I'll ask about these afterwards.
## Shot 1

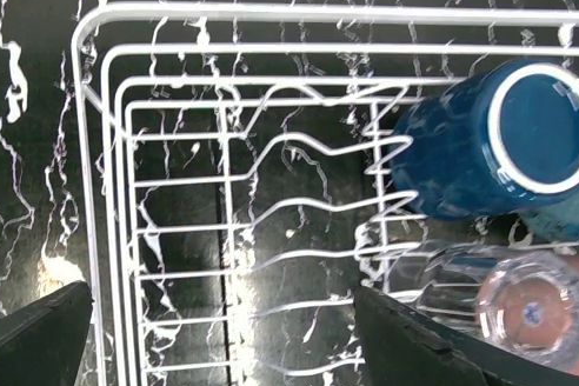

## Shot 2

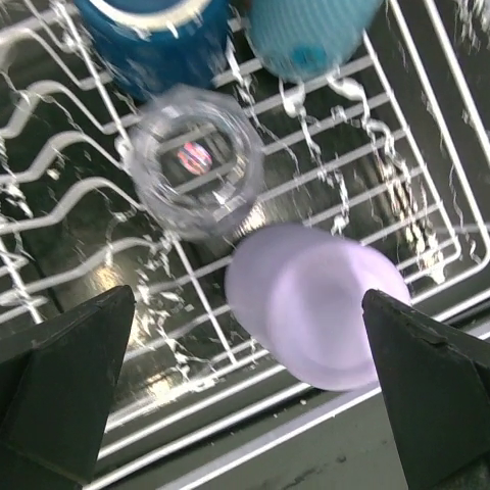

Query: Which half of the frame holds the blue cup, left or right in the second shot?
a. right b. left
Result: b. left
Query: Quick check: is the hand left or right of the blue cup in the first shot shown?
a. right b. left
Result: b. left
